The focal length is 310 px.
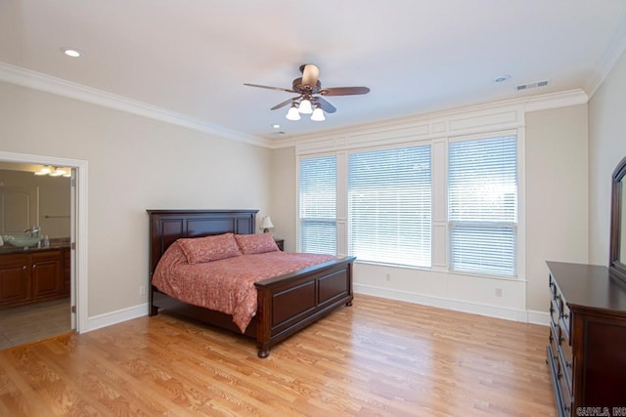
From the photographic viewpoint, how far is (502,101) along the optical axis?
12.9ft

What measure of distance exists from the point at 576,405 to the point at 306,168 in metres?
4.86

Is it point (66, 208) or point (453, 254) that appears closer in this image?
point (453, 254)

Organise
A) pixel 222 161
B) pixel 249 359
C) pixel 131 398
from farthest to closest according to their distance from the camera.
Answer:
pixel 222 161
pixel 249 359
pixel 131 398

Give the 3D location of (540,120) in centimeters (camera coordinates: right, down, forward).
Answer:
(282, -109, 381)

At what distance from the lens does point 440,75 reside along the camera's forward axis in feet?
10.6

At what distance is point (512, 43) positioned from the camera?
8.51 feet

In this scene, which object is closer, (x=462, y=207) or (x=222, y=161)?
(x=462, y=207)

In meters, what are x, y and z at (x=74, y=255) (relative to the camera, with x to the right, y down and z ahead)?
(-2.78, 0.55, 3.58)

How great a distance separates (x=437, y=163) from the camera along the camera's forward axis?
14.8ft

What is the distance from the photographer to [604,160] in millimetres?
2988

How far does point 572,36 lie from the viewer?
8.14 ft

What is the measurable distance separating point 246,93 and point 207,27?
1.33 meters

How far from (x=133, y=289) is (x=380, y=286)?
143 inches

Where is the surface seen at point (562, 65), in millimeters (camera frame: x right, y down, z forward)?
(2430, -1388, 2988)

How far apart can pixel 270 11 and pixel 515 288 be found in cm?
419

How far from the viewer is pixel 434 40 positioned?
255cm

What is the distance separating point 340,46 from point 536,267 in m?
3.55

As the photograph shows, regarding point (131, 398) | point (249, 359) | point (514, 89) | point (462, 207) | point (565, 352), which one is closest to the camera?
point (565, 352)

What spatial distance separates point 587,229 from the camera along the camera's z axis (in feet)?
11.7

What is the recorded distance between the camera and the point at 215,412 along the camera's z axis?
7.18 feet

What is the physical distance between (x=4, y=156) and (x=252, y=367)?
318 centimetres

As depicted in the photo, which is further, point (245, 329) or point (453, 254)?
point (453, 254)
